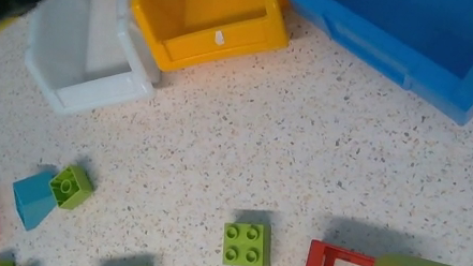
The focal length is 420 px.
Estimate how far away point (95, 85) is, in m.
0.406
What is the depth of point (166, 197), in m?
0.379
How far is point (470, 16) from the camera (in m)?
0.299
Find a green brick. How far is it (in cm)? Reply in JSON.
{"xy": [247, 245], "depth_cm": 31.3}
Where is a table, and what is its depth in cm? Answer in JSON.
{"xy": [306, 136], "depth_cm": 33.4}
